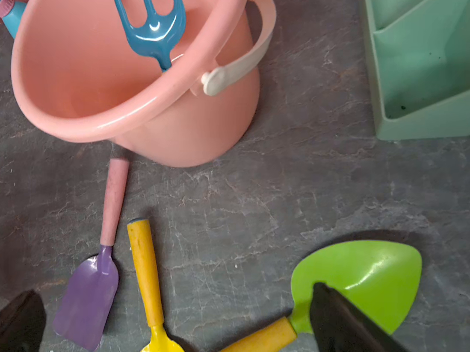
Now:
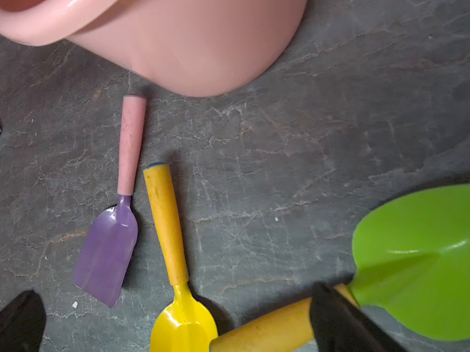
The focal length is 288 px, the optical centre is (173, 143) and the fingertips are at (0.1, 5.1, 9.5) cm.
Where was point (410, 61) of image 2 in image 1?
[325, 150]
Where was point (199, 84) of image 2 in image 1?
[178, 159]
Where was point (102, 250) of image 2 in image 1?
[83, 297]
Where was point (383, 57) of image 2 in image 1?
[308, 145]
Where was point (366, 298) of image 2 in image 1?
[300, 327]
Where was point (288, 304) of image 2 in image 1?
[245, 336]
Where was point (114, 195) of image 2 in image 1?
[96, 246]
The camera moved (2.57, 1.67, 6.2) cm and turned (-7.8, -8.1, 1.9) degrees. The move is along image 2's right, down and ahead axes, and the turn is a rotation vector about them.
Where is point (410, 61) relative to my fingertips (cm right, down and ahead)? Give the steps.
In image 1: (325, 150)
Lens distortion: small, but non-square pixels can throw off triangulation
Depth: about 20.0 cm
Right of the camera: about 16.5 cm
Down from the camera: about -5.3 cm
From the fingertips = (right, down, depth) - fingertips = (16.5, -5.3, 20.0) - (0.1, 5.1, 9.5) = (16.4, -10.4, 10.5) cm
Would closing now pinch that exact spot? no
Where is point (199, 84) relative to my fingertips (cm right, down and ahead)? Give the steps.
In image 1: (178, 159)
Lens distortion: small, but non-square pixels can throw off triangulation
Depth: about 24.0 cm
Right of the camera: about 2.2 cm
Down from the camera: about -4.6 cm
From the fingertips = (right, down, depth) - fingertips = (2.2, -4.6, 24.0) - (0.1, 5.1, 9.5) = (2.1, -9.7, 14.5) cm
Would closing now pinch that exact spot? no
